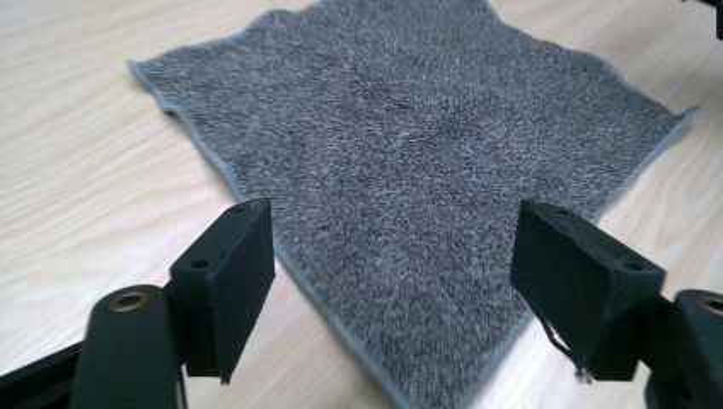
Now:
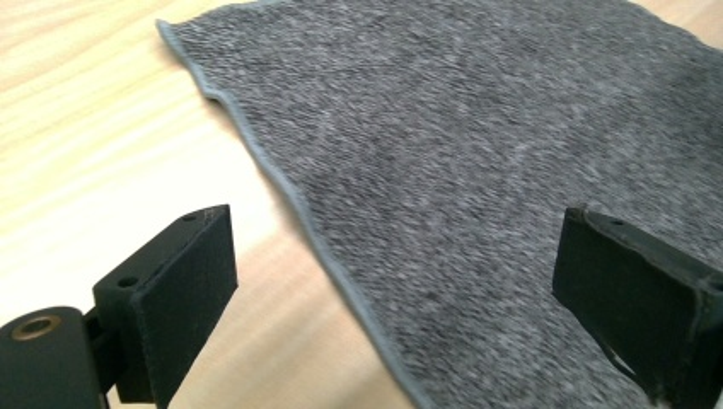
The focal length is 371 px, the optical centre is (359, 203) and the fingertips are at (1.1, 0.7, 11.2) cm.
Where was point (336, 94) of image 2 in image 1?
[263, 103]
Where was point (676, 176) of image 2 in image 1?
[533, 150]
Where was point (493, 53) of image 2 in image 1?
[386, 65]
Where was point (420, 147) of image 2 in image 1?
[324, 134]
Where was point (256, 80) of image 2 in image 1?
[203, 98]
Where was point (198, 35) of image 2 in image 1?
[159, 69]
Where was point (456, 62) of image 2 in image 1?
[350, 68]
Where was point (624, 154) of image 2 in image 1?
[495, 136]
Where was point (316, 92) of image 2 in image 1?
[248, 103]
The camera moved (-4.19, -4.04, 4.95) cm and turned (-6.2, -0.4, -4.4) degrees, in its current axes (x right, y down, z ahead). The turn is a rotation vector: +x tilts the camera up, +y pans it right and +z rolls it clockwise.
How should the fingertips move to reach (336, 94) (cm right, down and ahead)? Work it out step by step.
In image 1: (263, 103)
Lens distortion: small
Corrected for the turn = (263, 103) rotated by (6.2, 0.4, 4.4) degrees = (272, 51)
Disparity in x = 272 − 336 = -64 px
Pixels from centre = 272 − 359 = -87 px
Depth = (focal length × move right − pixels from centre × move ahead) ÷ disparity = (371 × (-4.19) − (-87) × 4.95) ÷ (-64) = (-1554.49 − (-430.65)) ÷ (-64) = -1123.84 ÷ (-64) = 17.6 cm
Right of the camera = (x − centre x) × depth ÷ focal length = (336 − 359) × 17.6 ÷ 371 = -1.1 cm
Down from the camera = (y − centre y) × depth ÷ focal length = (94 − 203) × 17.6 ÷ 371 = -5.2 cm
Offset = (right, down, depth) − fingertips = (-1.1, -5.2, 17.6) − (1.1, 0.7, 11.2) = (-2.2, -5.9, 6.4) cm
Between the fingers? no
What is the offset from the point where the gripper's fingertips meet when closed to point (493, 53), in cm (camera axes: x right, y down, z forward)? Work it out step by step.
In image 1: (386, 65)
Lens distortion: small
Corrected for the turn = (386, 65) rotated by (6.2, 0.4, 4.4) degrees = (403, 20)
Disparity in x = 403 − 493 = -90 px
Pixels from centre = 403 − 359 = 44 px
Depth = (focal length × move right − pixels from centre × move ahead) ÷ disparity = (371 × (-4.19) − 44 × 4.95) ÷ (-90) = (-1554.49 − 217.8) ÷ (-90) = -1772.29 ÷ (-90) = 19.7 cm
Right of the camera ≈ 7.2 cm
Down from the camera ≈ -8.1 cm
Offset = (right, down, depth) − fingertips = (7.2, -8.1, 19.7) − (1.1, 0.7, 11.2) = (6.1, -8.8, 8.5) cm
Between the fingers? no
